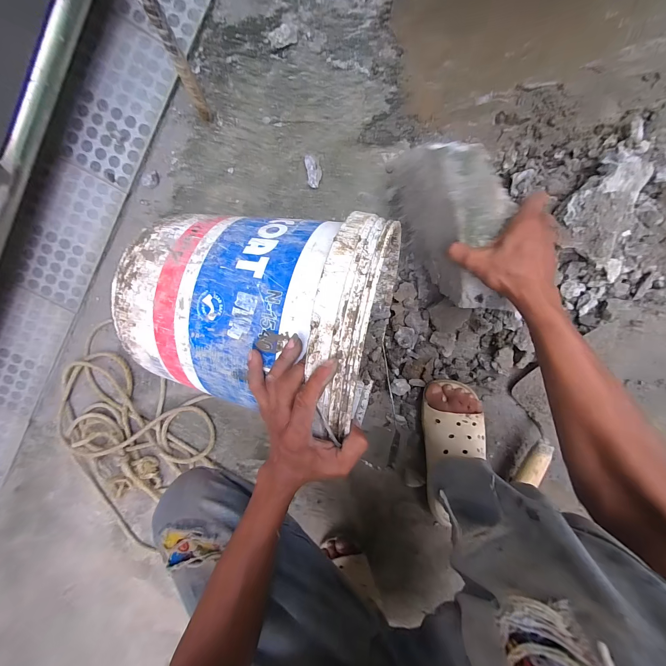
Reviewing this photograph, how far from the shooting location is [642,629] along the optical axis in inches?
4.85

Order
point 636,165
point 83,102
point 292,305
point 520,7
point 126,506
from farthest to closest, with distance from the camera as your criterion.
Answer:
1. point 126,506
2. point 83,102
3. point 520,7
4. point 636,165
5. point 292,305

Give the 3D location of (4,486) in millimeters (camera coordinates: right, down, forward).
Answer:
(-854, 399, 735)

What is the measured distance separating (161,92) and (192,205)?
231mm

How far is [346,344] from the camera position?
0.862 feet

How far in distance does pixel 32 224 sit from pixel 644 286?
1156 mm

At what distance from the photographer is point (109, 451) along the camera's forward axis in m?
0.630

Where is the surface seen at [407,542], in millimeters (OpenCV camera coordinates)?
(144, 402, 545)

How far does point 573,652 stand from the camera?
4.84 inches

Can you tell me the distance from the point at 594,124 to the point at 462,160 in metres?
0.346

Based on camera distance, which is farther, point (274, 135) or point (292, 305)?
point (274, 135)

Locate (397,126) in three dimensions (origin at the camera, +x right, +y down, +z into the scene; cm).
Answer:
(12.1, -38.7, 53.1)

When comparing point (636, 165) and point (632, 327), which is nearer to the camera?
point (636, 165)

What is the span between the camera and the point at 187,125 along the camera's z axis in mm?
596

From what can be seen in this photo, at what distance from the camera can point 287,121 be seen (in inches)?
22.04

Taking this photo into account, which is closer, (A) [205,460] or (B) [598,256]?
(B) [598,256]

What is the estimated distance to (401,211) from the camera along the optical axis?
49.2cm

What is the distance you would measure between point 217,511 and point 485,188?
0.531 metres

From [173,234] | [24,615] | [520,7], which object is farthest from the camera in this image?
[24,615]

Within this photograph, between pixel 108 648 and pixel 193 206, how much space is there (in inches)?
42.53

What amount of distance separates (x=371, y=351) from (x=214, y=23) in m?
0.726

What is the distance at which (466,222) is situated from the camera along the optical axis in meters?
0.365

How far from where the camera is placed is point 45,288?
64.5 centimetres
